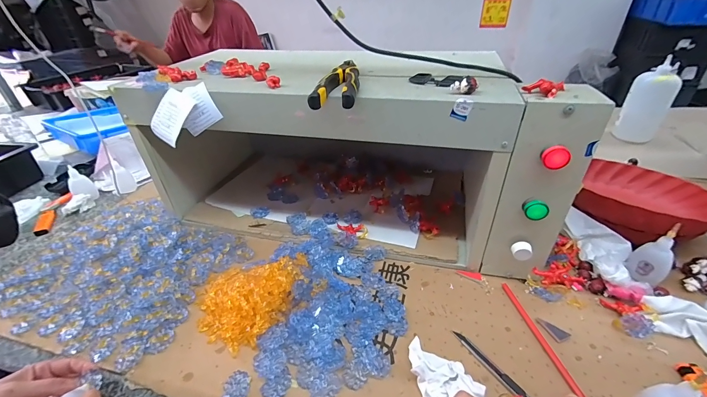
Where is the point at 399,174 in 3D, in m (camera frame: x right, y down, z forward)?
(0.105, -0.054, 0.715)

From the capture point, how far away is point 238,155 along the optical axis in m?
0.785

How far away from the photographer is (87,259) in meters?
0.551

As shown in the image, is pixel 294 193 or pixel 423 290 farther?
pixel 294 193

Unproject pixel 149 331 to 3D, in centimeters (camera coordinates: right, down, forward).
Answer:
(-28.2, 18.4, 43.2)

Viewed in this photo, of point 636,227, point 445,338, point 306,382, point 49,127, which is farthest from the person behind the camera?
point 49,127

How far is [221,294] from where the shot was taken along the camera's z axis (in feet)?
1.521

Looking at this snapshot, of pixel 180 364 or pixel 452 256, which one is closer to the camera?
pixel 180 364

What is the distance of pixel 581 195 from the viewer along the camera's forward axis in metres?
0.518

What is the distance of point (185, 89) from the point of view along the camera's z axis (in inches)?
17.69

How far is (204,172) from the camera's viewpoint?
702 millimetres

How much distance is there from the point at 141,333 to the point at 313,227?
290 millimetres

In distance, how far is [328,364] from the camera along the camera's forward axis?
1.263 ft

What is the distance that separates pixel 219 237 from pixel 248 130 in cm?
21.7

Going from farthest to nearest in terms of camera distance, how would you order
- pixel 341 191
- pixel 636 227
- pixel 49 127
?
1. pixel 49 127
2. pixel 341 191
3. pixel 636 227

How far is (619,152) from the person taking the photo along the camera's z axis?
0.902 meters

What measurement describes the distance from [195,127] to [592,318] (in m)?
0.626

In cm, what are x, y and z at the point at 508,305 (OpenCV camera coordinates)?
(22.5, 15.5, 45.4)

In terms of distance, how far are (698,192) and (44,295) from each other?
1.110 m

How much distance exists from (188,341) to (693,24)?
295.7 cm

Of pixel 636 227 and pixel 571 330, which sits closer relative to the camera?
pixel 571 330

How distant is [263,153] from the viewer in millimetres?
858

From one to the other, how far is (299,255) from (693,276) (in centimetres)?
60.8
